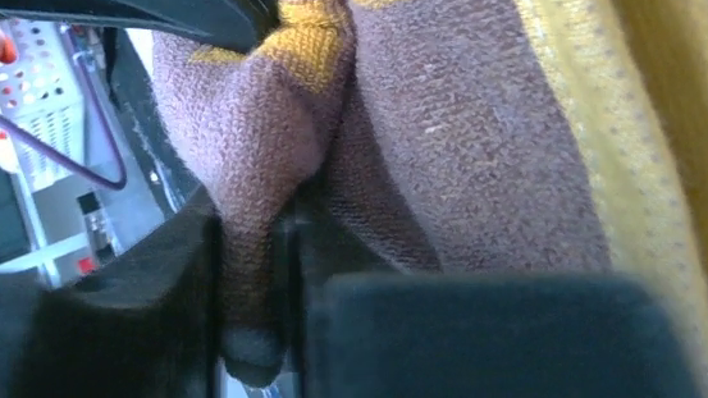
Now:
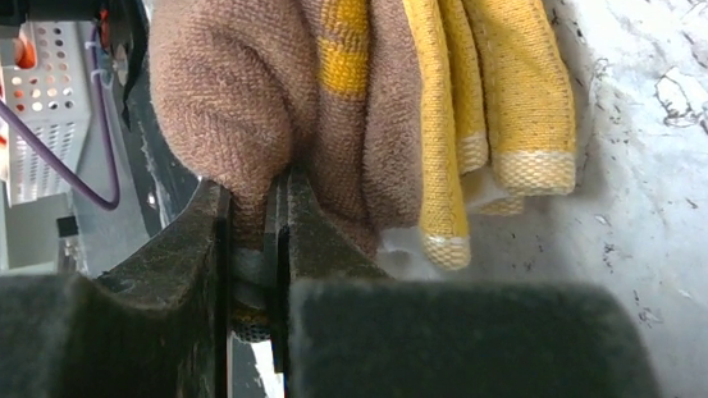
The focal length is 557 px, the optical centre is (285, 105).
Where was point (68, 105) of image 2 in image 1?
[59, 91]
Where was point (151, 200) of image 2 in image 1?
[154, 177]
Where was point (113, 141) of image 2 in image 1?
[108, 120]
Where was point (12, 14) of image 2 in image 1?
out of view
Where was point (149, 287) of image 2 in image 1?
on the gripper
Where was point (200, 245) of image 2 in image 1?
on the gripper
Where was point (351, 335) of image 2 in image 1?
on the gripper
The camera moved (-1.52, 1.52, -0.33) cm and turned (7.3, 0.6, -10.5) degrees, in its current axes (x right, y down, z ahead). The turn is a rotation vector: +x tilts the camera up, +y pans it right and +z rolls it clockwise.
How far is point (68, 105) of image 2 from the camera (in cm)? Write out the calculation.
In image 1: (59, 91)
Lens distortion: small
With the camera's turn undone = (59, 91) rotated by (-7.3, -0.6, 10.5) degrees = (52, 120)
Shift in x = 52 − 68 = -16 px
Pixels from centre = 52 − 285 = -233 px
Depth = (focal length × move right − pixels from centre × move ahead) ÷ shift = (557 × (-1.52) − (-233) × (-0.33)) ÷ (-16) = (-846.64 − 76.89) ÷ (-16) = -923.53 ÷ (-16) = 57.7 cm
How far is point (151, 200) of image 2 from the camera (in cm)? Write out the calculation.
In image 1: (154, 177)
Lens distortion: small
With the camera's turn undone = (154, 177) rotated by (-7.3, -0.6, 10.5) degrees = (127, 224)
Shift in x = 127 − 151 = -24 px
Pixels from centre = 127 − 285 = -158 px
Depth = (focal length × move right − pixels from centre × move ahead) ÷ shift = (557 × (-1.52) − (-158) × (-0.33)) ÷ (-24) = (-846.64 − 52.14) ÷ (-24) = -898.78 ÷ (-24) = 37.4 cm
